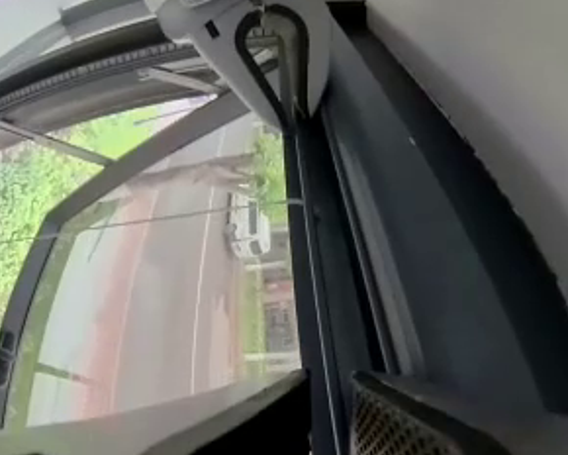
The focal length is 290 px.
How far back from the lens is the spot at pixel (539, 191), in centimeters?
approximately 11.9 centimeters

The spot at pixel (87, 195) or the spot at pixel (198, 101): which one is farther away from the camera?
the spot at pixel (87, 195)

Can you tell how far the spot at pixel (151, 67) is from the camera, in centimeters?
approximately 46.3 centimeters

